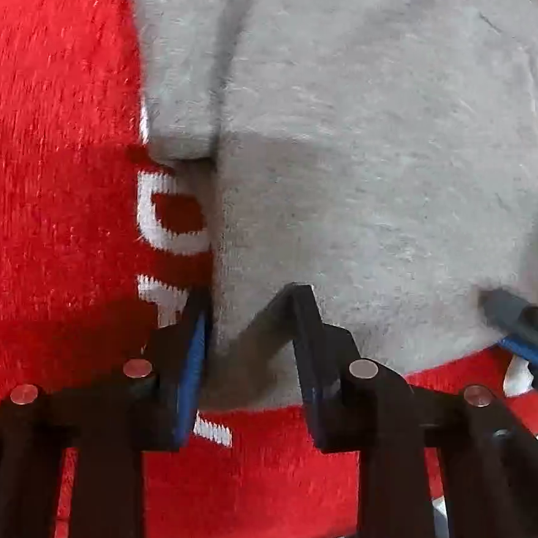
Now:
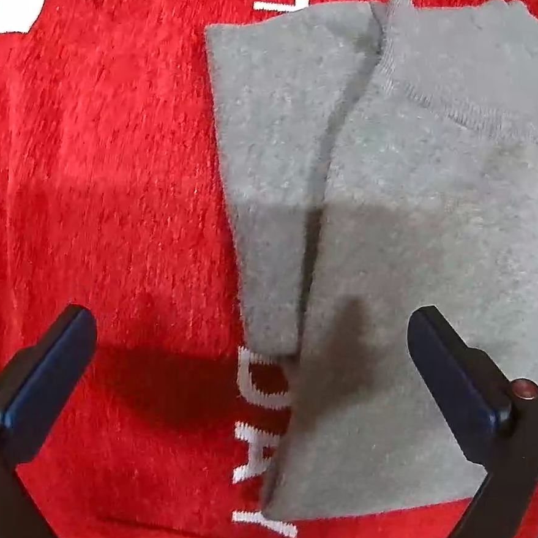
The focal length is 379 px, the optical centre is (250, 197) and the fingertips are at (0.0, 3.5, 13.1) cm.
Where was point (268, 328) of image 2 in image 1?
[178, 120]
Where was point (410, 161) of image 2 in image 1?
out of view
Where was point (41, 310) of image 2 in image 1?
out of view
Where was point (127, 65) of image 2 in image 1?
out of view
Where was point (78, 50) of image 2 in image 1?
out of view
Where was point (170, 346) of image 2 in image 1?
[54, 175]
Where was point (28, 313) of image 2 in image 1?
out of view
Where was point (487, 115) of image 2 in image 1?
out of view
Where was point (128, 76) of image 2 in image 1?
out of view
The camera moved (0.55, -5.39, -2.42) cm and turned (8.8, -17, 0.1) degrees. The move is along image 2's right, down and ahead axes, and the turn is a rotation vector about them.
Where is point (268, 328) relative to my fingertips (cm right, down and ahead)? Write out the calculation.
Same point in image 1: (178, 120)
Lens distortion: small
Corrected for the turn = (178, 120) rotated by (-8.8, 17, -0.1) degrees = (292, 180)
Disparity in y = 180 - 328 = -148 px
Pixels from centre = 180 - 197 = -17 px
Depth = (focal length * move down - pixels from centre * move ahead) / disparity = (379 * (-5.39) - (-17) * (-2.42)) / (-148) = (-2042.81 - 41.14) / (-148) = -2083.95 / (-148) = 14.1 cm
Right of the camera ≈ 0.7 cm
Down from the camera ≈ 5.1 cm
From the fingertips = (right, down, depth) - fingertips = (0.7, 5.1, 14.1) - (0.0, 3.5, 13.1) = (0.7, 1.6, 1.0) cm
Would closing now pinch that exact spot? no
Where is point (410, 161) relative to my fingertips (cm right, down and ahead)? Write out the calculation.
Same point in image 1: out of view, so can't triangulate
Estimated depth ≈ 15.1 cm
Right of the camera ≈ 6.8 cm
Down from the camera ≈ -1.5 cm
From the fingertips = (right, down, depth) - fingertips = (6.8, -1.5, 15.1) - (0.0, 3.5, 13.1) = (6.8, -5.0, 2.0) cm
Would closing now pinch that exact spot? no
